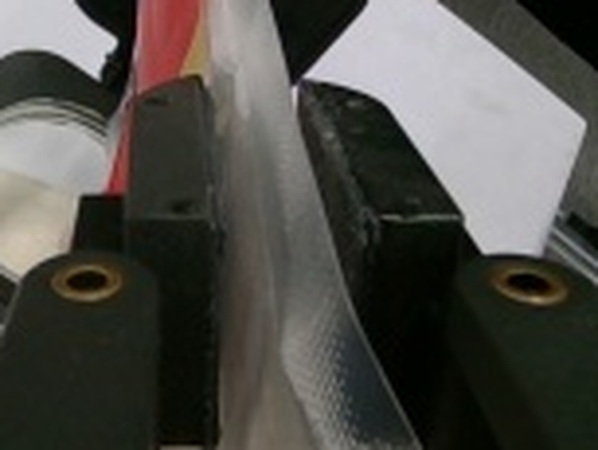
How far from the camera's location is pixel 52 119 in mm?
237

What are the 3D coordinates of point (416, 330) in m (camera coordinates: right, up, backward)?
(0.011, -0.010, -0.087)

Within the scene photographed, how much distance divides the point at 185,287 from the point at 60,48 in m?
0.278

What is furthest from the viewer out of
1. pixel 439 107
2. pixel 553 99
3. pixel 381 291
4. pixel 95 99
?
pixel 553 99

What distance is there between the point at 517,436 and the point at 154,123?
5.2cm

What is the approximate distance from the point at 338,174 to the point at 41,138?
181 mm

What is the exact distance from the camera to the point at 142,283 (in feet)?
0.247

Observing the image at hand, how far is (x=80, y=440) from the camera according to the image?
0.058 meters

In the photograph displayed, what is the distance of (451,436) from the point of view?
3.24 inches

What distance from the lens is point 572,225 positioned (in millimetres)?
1446

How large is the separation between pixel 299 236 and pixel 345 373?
1.5 cm

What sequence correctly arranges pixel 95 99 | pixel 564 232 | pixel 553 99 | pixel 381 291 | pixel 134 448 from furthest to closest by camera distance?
pixel 564 232
pixel 553 99
pixel 95 99
pixel 381 291
pixel 134 448

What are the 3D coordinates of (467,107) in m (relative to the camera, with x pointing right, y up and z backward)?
(0.083, 0.060, -0.441)

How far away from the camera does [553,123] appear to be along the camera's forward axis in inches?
18.38

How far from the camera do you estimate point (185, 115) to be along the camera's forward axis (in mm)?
100

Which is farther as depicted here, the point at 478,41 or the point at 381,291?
the point at 478,41

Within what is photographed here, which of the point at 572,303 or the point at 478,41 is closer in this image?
the point at 572,303

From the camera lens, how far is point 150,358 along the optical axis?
2.62 inches

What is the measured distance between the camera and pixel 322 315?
83mm

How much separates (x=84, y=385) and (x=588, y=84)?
157.0 cm

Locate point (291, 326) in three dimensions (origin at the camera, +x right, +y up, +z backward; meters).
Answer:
(-0.001, -0.009, -0.082)

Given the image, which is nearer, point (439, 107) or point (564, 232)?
point (439, 107)

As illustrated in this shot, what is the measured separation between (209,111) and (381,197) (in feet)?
0.095
